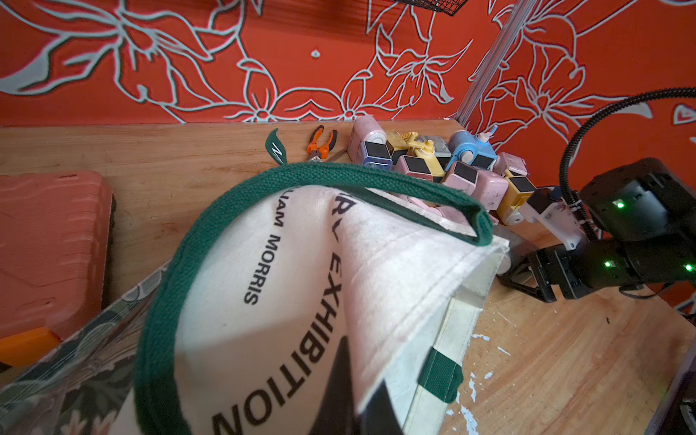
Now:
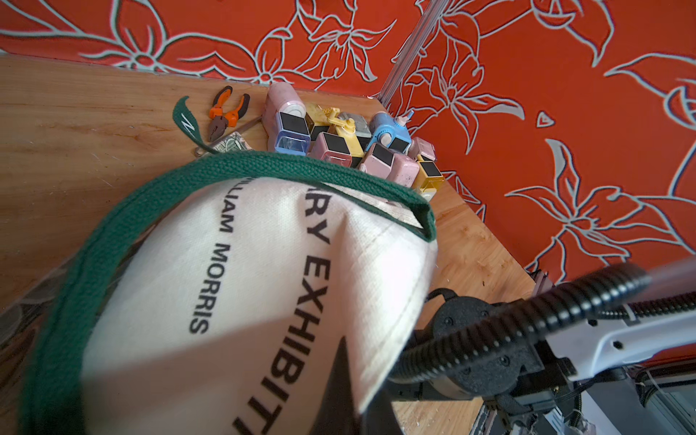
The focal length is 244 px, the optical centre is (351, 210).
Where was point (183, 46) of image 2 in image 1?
[288, 99]
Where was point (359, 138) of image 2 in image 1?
[439, 158]
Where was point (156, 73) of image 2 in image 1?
[270, 123]
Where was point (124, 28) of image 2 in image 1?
[251, 93]
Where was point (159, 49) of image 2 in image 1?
[272, 104]
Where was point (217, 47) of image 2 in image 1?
[312, 95]
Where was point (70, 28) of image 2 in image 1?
[220, 100]
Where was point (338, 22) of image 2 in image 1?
[413, 54]
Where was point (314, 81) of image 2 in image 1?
[391, 110]
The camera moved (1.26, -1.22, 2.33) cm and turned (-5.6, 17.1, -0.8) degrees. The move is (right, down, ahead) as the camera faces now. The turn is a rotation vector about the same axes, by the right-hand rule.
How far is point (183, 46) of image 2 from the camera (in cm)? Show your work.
Same point in image 1: (288, 99)
Lens distortion: small, but non-square pixels can throw off triangulation
Depth ≈ 45.7 cm
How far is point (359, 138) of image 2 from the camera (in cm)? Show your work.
Same point in image 1: (439, 158)
Lens distortion: small
Corrected for the turn = (439, 158) rotated by (5.6, -17.1, 0.8) degrees = (365, 137)
Shift in x = 365 - 359 = 6 px, too small to triangulate
Depth ≈ 53.8 cm
